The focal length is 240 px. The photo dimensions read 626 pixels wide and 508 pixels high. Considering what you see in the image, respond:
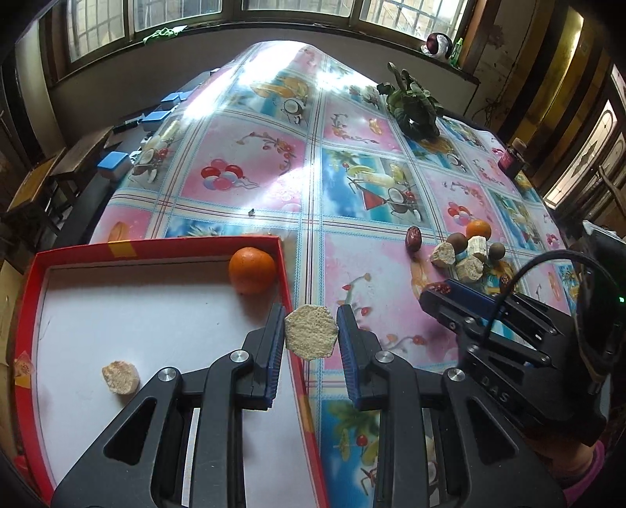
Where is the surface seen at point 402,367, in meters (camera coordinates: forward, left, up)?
(0.072, -0.031, -0.038)

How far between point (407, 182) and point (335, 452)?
0.31 m

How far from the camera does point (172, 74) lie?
2.769ft

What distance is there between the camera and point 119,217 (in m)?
0.19

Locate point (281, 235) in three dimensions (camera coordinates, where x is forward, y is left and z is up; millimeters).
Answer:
(220, 26, 19)

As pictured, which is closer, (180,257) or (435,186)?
(180,257)

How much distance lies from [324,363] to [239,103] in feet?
1.05

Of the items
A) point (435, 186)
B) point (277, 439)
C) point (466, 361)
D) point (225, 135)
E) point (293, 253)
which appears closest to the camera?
point (466, 361)

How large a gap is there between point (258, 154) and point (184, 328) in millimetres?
204

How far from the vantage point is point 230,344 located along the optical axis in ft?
0.51

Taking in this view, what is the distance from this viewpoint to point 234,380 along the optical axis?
6.7cm

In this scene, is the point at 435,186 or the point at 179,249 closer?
the point at 179,249

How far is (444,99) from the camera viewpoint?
40.57 inches

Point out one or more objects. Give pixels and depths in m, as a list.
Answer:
- white floor (117, 305): 0.149 m
- table (352, 274): 0.208 m
- round orange (252, 270): 0.162 m
- small pale sugarcane chunk (120, 377): 0.108 m

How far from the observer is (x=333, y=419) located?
0.14m

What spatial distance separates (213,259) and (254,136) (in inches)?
6.53

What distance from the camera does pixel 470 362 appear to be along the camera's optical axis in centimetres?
9.8

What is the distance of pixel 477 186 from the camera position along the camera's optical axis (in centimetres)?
32.8
